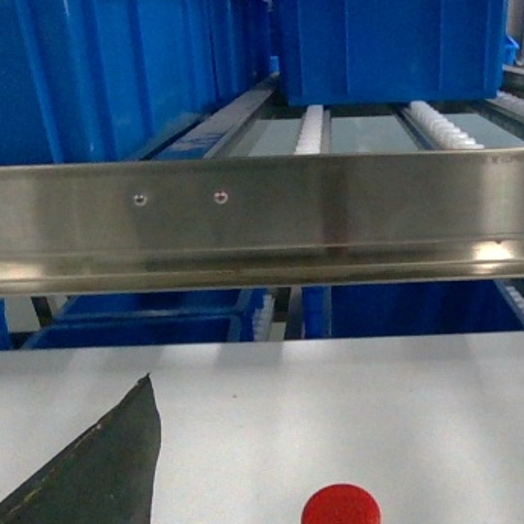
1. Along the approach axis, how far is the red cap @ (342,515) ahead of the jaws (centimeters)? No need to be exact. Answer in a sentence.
Projected onto the approach axis, the distance from the fingertips to the red cap @ (342,515) comes to 12 cm.
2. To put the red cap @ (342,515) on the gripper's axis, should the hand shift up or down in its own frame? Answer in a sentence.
In the gripper frame, the vertical direction toward the red cap @ (342,515) is down.
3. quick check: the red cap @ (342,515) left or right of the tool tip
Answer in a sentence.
To bring the tool in line with the red cap @ (342,515), nudge it left.
